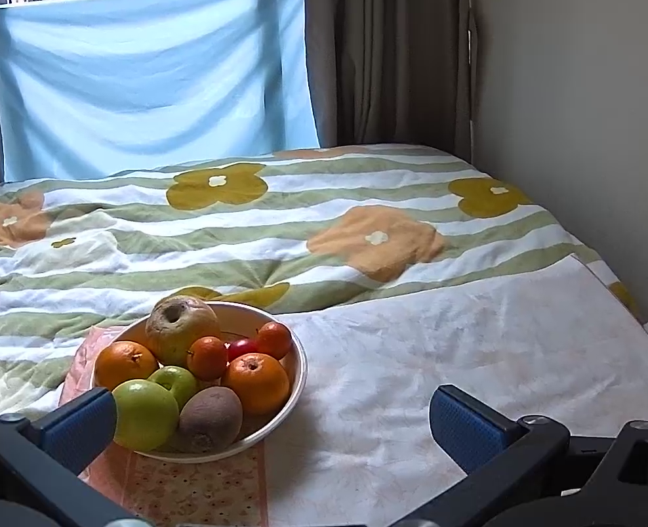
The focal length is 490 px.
Between the surface at (300, 27) and the surface at (298, 431), the lens is nearest to the surface at (298, 431).
distance from the surface at (298, 431) to the surface at (111, 260) is roughly 74 cm
The distance from the camera to the surface at (111, 260) is 99 cm.
The estimated depth of the surface at (293, 163) from the camera is 136 cm.
Of the surface at (148, 455) and the surface at (282, 56), the shallower in depth is the surface at (148, 455).
Looking through the camera, the surface at (576, 333) is about 51 cm away.
